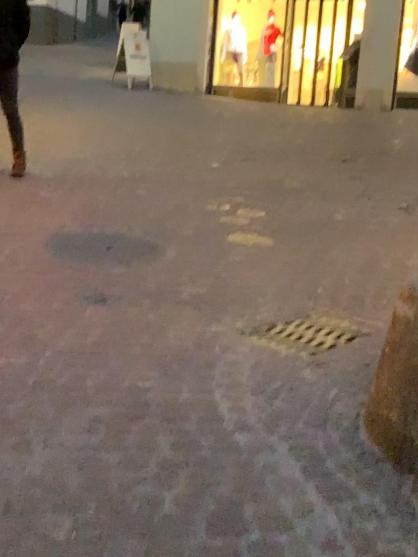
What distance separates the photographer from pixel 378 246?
4.98 metres

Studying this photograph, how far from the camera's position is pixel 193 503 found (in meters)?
2.15

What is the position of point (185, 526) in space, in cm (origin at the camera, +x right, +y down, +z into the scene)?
(-6, 61, 205)

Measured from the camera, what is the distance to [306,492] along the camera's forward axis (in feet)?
7.39

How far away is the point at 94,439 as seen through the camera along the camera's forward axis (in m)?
2.42

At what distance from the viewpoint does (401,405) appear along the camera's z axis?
235 cm

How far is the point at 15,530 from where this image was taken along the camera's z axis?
196cm

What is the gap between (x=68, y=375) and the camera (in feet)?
9.29

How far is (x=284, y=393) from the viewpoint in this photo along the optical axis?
287 centimetres

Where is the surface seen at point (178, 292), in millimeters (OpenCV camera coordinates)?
(-151, 65, 3926)

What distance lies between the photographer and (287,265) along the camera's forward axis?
4.50 metres
